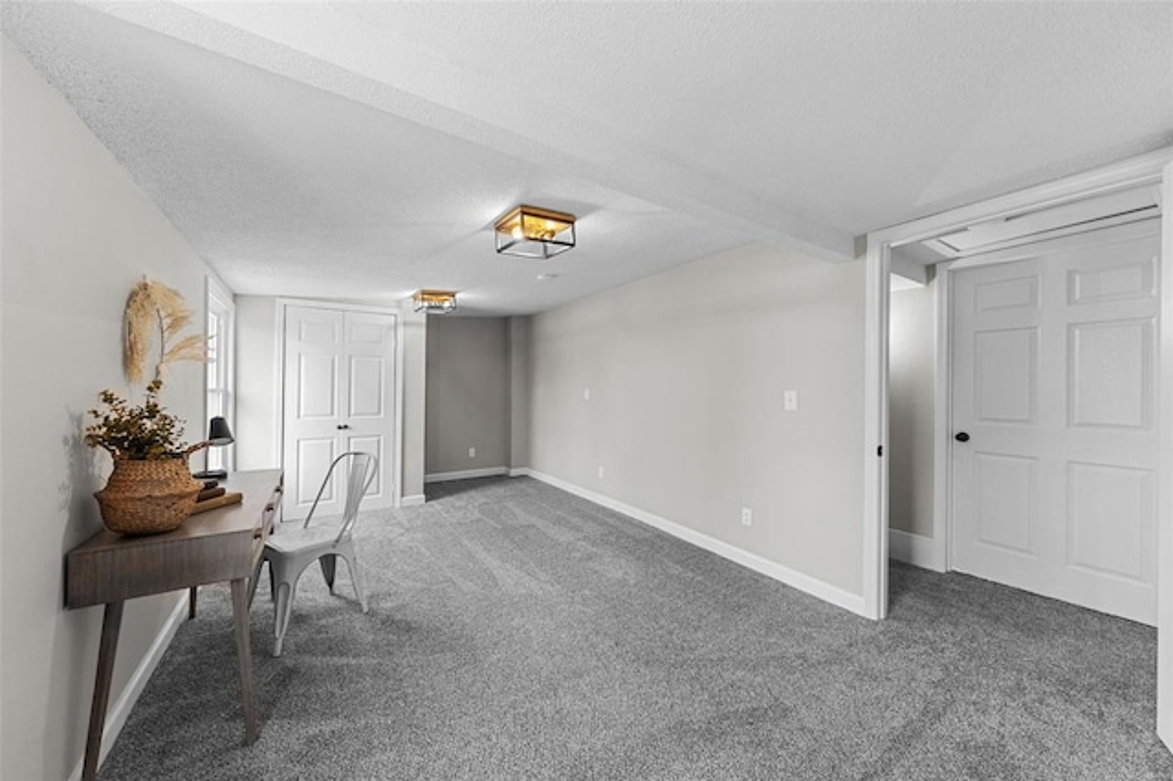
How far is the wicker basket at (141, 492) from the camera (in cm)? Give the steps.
Edge pixels: (94, 497), (197, 497)
Actual size ≈ 32.6 cm
Size in pixels = 197 − 94 = 103 px
Focal length ≈ 520 px
Distance from the camera = focal length × actual size / size in pixels = 520 × 32.6 / 103 = 164.6 cm
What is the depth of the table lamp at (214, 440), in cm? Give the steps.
Edge pixels: (223, 416), (206, 479)
Actual size ≈ 37.3 cm
Size in pixels = √((223 − 206)² + (479 − 416)²) = 65 px
Distance from the camera = focal length × actual size / size in pixels = 520 × 37.3 / 65 = 298.4 cm
